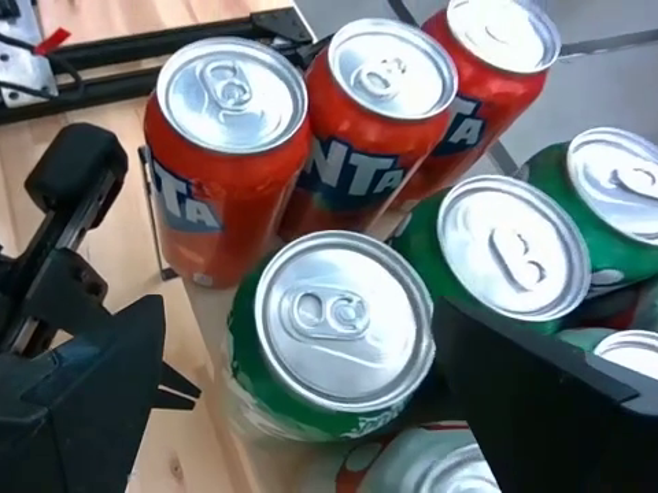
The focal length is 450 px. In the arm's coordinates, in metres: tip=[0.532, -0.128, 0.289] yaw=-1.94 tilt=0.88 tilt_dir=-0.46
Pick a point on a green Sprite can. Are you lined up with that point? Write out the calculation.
Green Sprite can: at (333, 344)
Going straight down, the gripper lands at: (299, 340)
Offset right in the image ≈ 0.010 m
Offset up in the image ≈ 0.000 m
Image right, in the arm's axes = (cos(yaw), sin(yaw)) = (cos(-1.94), sin(-1.94)) = (-0.361, -0.933)
Image up, in the arm's axes = (-sin(yaw), cos(yaw)) = (0.933, -0.361)
Move = offset right × image right + offset up × image up = 0.010 × (-0.361, -0.933) + 0.000 × (0.933, -0.361) = (-0.004, -0.009) m
New position = tip + move = (0.532, -0.128) + (-0.004, -0.009) = (0.528, -0.137) m
Distance to move = √((-0.004)² + (-0.009)²) = 0.010 m
Lined up (within 0.02 m)? 0.010 < 0.02, so yes
